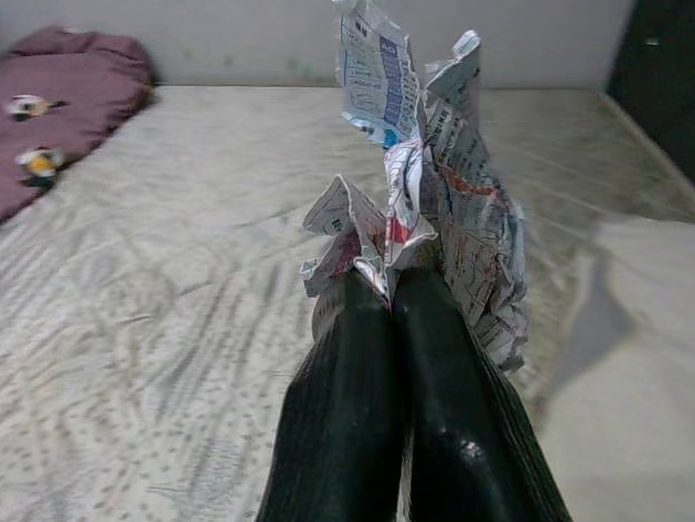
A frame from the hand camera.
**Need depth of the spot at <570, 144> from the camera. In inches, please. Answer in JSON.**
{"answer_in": 36.5}

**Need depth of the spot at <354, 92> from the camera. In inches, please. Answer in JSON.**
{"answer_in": 4.7}

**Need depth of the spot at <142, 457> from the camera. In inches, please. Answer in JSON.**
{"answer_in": 18.2}

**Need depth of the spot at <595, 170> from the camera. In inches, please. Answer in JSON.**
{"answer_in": 33.8}

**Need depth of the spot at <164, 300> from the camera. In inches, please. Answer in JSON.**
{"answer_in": 25.0}

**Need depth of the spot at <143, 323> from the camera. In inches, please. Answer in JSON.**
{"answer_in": 23.8}

